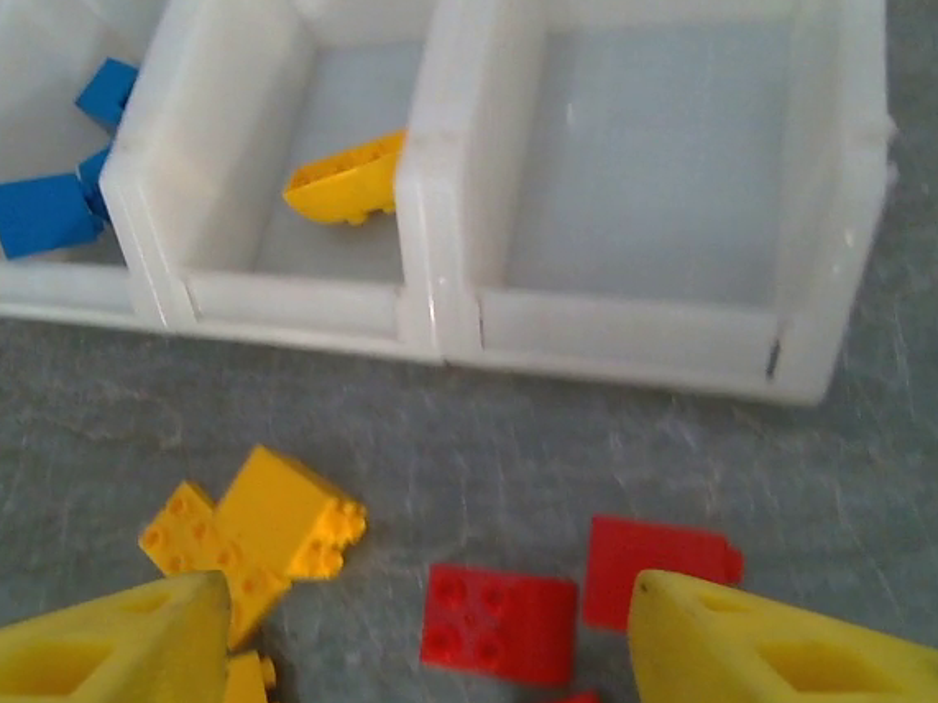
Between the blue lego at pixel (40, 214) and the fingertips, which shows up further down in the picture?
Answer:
the fingertips
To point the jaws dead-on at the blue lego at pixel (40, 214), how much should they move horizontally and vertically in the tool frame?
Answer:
left 17.5 centimeters, up 0.7 centimeters
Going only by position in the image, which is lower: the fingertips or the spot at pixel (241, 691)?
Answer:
the spot at pixel (241, 691)
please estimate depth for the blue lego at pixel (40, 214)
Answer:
28.6 centimeters
